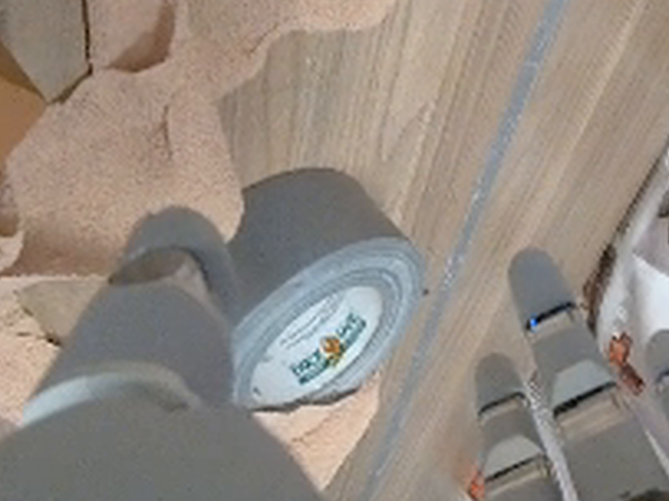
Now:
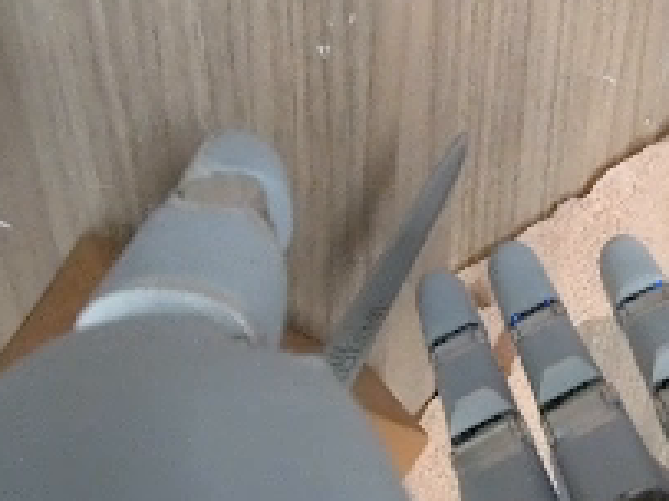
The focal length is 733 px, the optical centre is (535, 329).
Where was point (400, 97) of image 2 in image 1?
out of view
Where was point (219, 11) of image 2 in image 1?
out of view
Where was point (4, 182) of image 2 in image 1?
out of view
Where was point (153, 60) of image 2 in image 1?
out of view
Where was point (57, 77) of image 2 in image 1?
out of view
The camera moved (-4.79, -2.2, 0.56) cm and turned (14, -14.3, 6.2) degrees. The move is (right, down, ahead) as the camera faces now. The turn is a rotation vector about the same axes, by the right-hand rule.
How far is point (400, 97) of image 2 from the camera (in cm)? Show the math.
In image 1: out of view, so can't triangulate
Estimated depth ≈ 20.6 cm
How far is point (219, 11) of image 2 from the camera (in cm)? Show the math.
In image 1: out of view, so can't triangulate
Estimated depth ≈ 16.6 cm
